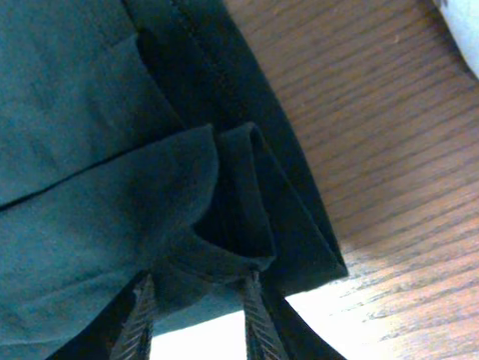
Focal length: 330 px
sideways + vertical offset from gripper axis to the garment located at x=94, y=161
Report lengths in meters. It's 0.037 meters to the left and 0.029 meters up.
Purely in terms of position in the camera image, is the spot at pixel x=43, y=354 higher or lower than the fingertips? The spot at pixel x=43, y=354 is lower in the camera image.
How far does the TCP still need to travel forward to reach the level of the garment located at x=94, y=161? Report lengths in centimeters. Approx. 3.4 centimeters.
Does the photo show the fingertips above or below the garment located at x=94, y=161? The fingertips appear below the garment located at x=94, y=161 in the photo.
